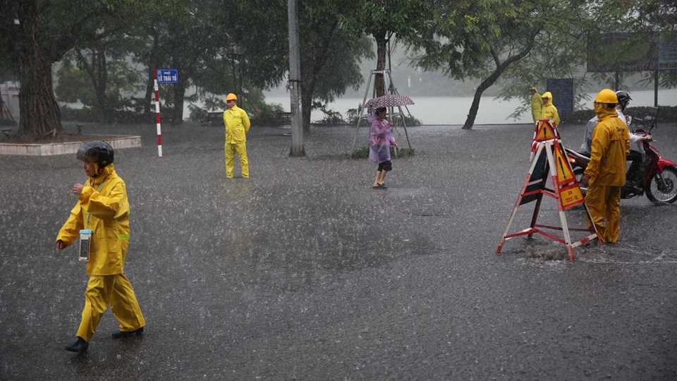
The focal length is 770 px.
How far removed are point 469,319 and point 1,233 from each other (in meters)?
7.06

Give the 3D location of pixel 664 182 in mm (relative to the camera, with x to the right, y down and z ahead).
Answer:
(4849, -121, 11430)

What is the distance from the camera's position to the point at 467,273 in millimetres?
7590

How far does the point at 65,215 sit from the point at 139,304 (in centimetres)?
559

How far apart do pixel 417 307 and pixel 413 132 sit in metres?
27.1

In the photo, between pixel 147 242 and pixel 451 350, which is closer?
pixel 451 350

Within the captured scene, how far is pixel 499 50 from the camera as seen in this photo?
3862 cm

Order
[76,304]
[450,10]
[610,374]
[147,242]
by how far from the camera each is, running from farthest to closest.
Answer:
1. [450,10]
2. [147,242]
3. [76,304]
4. [610,374]

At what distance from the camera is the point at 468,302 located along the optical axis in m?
6.54

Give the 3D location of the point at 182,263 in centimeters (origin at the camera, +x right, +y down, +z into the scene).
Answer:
(-169, 79, 831)

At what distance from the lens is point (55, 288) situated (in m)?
7.33

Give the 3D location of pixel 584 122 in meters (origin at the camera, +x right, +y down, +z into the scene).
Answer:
(11.72, -3.24, 36.66)

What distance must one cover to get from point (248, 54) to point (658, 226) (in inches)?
1156

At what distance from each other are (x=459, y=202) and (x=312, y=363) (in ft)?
24.5

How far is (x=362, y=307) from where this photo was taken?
6.45 m

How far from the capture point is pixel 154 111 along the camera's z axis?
48.1 metres

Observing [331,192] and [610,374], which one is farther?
[331,192]

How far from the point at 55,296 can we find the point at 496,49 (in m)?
33.4

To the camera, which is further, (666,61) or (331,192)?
(666,61)

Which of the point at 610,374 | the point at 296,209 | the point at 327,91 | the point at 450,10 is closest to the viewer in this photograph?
the point at 610,374

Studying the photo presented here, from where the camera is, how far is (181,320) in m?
6.21

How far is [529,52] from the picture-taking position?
3891 centimetres

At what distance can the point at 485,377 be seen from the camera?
483cm
